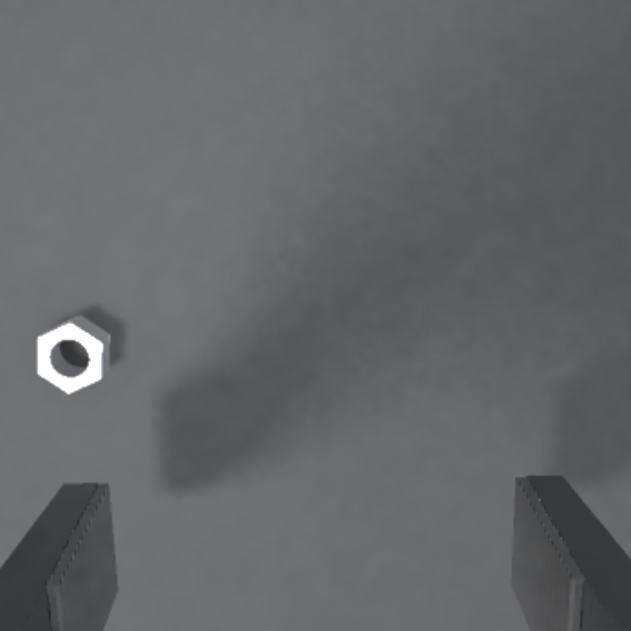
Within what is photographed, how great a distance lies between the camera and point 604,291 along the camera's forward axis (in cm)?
11.9

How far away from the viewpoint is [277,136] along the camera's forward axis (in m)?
0.113

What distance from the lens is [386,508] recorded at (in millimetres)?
129

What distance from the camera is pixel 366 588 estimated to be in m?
0.132

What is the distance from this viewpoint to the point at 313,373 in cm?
12.3

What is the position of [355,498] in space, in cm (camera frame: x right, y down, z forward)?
(0.6, 3.0, 12.8)

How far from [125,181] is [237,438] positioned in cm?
4.4

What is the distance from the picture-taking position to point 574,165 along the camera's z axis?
0.114 metres

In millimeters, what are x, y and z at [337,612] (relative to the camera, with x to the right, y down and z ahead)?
(4, 50, 134)

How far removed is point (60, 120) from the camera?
112 millimetres

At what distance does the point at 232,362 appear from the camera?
0.122m
